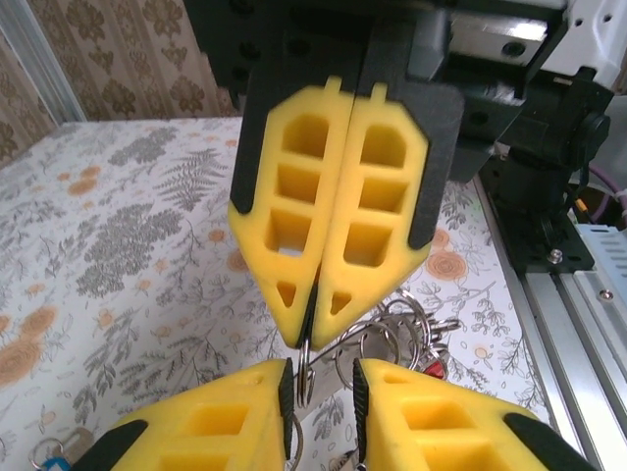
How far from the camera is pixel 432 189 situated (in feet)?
0.30

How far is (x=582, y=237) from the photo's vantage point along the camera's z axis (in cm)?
38.3

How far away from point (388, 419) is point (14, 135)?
32.93 inches

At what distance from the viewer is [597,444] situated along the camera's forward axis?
9.57 inches

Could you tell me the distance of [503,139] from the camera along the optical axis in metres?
0.36

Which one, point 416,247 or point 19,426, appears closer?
point 416,247

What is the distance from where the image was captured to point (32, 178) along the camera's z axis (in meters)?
0.57

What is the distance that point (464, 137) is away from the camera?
13.3 cm

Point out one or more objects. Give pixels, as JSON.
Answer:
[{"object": "keyring", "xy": [306, 365]}]

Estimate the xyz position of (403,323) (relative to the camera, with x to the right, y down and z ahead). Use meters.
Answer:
(0.068, 0.066, 0.287)

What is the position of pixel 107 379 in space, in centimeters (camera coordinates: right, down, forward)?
(-16.8, 11.7, 31.0)

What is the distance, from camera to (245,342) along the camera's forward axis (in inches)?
12.81

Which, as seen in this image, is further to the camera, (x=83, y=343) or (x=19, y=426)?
(x=83, y=343)

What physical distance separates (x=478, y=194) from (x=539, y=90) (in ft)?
0.49

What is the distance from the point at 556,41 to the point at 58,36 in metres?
0.83

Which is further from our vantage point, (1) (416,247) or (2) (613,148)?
(2) (613,148)

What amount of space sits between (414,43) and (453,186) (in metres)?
0.40

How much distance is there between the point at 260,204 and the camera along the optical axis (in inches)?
3.68
